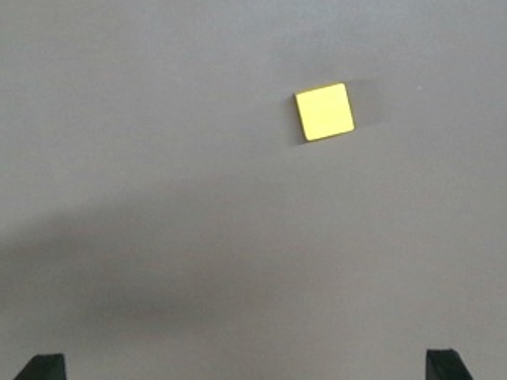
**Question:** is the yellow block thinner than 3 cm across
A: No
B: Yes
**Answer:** A

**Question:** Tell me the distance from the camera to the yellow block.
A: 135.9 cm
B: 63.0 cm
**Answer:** B

